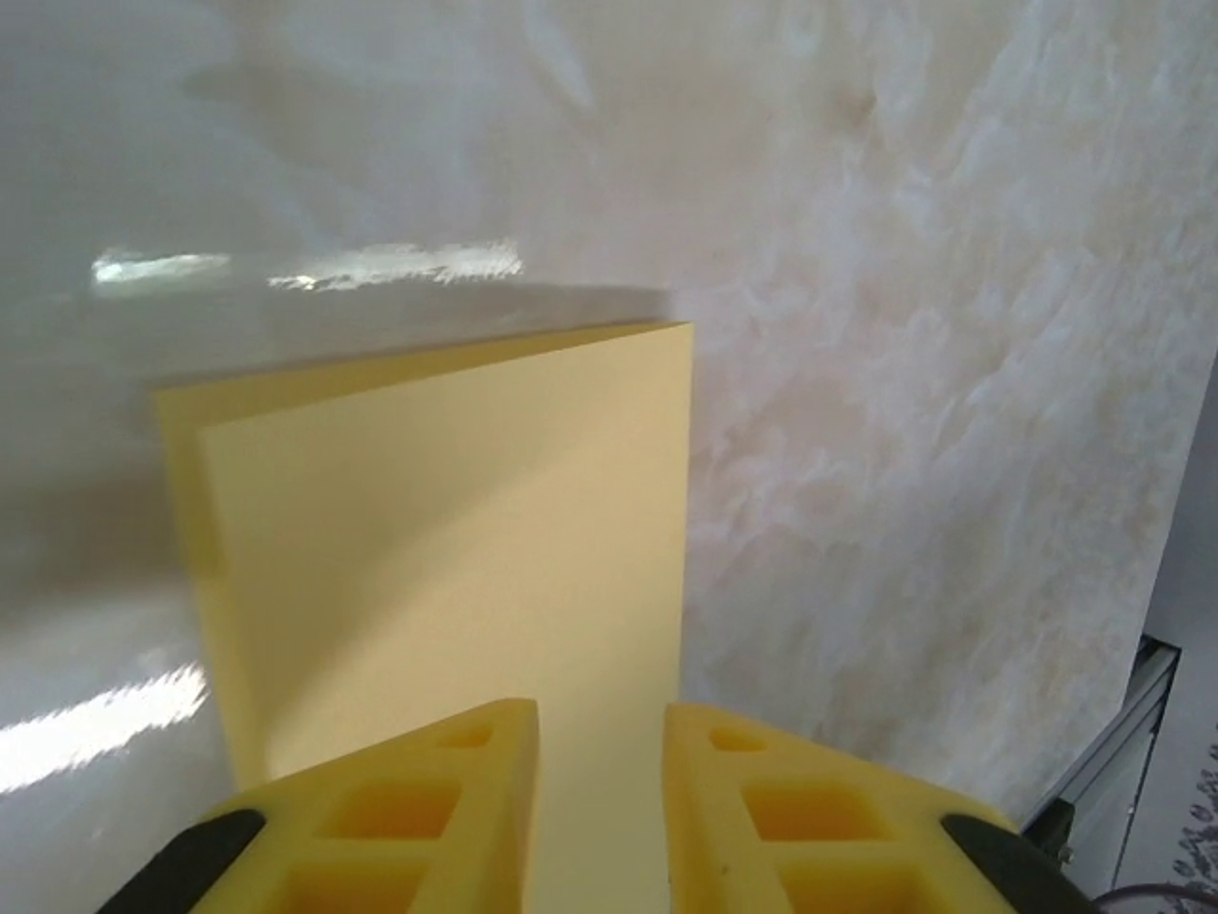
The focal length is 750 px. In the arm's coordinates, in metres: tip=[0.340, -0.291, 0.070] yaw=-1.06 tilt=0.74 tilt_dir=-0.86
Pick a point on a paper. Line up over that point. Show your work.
Paper: at (432, 534)
Going straight down, the gripper lands at: (458, 628)
Gap right in the picture ≈ -0.004 m
Gap up in the picture ≈ 0.017 m
Picture right, in the arm's axes = (cos(yaw), sin(yaw)) = (cos(-1.06), sin(-1.06)) = (0.489, -0.872)
Picture up, in the arm's axes = (-sin(yaw), cos(yaw)) = (0.872, 0.489)
Move = gap right × picture right + gap up × picture up = -0.004 × (0.489, -0.872) + 0.017 × (0.872, 0.489) = (0.013, 0.012) m
New position = tip + move = (0.340, -0.291) + (0.013, 0.012) = (0.353, -0.279) m
Length of the move = √(0.013² + 0.012²) = 0.018 m
Lined up to begin with (within 0.02 m)? 0.018 < 0.02, so yes
